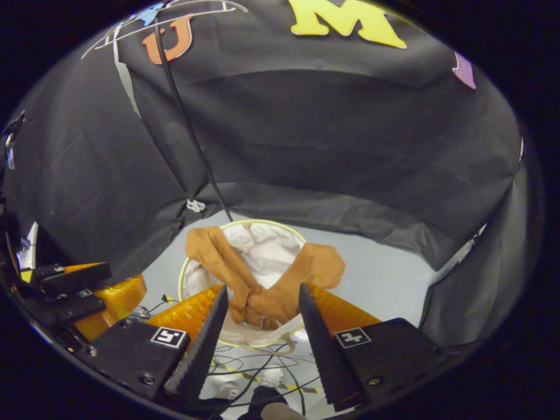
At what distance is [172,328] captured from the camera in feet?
0.23

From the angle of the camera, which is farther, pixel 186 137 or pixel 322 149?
pixel 186 137

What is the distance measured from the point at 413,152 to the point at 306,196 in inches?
21.80

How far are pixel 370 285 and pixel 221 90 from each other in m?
1.03

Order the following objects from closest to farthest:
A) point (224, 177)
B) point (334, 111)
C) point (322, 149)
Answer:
point (334, 111)
point (322, 149)
point (224, 177)

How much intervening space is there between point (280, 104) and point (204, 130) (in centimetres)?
34.7

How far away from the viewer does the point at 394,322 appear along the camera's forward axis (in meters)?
0.07

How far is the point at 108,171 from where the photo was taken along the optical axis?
1.969 feet

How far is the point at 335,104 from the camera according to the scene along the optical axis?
45.6 cm

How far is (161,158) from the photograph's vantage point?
0.81 metres

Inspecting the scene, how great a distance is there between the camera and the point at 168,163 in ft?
2.78

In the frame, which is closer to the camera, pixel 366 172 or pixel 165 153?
pixel 366 172

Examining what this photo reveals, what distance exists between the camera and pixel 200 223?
105.8cm

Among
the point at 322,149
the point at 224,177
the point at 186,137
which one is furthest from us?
the point at 224,177

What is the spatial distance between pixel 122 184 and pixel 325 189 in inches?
39.26

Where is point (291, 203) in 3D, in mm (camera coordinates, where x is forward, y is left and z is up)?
(962, -59, 39)

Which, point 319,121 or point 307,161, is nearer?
point 319,121

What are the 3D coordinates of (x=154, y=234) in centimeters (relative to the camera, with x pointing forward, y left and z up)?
(99.2, 80.1, -17.7)

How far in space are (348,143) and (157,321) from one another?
66.6 centimetres

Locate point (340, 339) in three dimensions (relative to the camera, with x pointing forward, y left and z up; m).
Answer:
(0.064, -0.030, -0.068)

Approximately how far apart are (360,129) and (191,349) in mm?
649

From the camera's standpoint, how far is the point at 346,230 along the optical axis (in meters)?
0.90

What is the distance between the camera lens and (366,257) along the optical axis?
0.79 m
